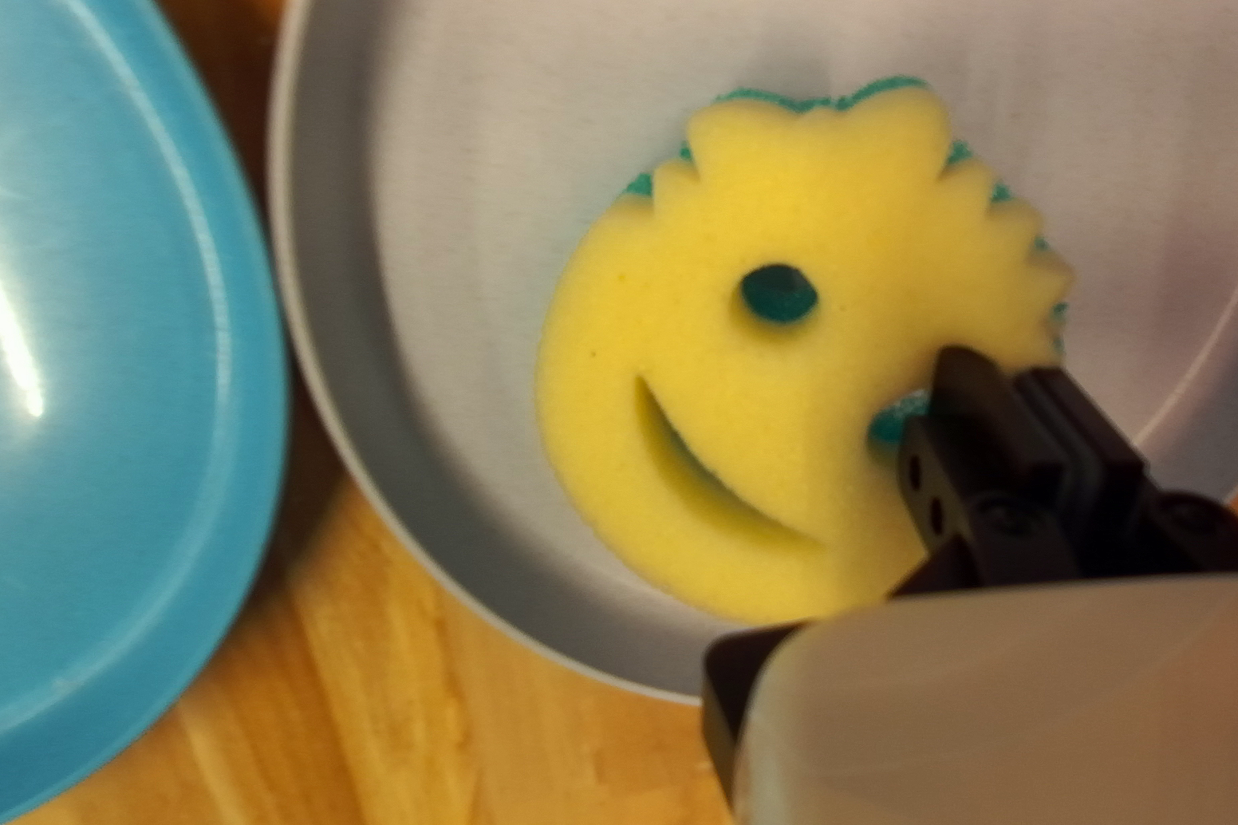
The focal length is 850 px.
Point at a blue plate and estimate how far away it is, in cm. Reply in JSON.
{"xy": [89, 381], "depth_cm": 17.7}
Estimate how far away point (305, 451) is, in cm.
19.6
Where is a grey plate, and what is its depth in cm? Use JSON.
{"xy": [1200, 124], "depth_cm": 20.3}
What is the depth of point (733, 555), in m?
0.167
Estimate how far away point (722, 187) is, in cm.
14.3
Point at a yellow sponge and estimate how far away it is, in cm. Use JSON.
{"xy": [770, 288], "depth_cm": 16.3}
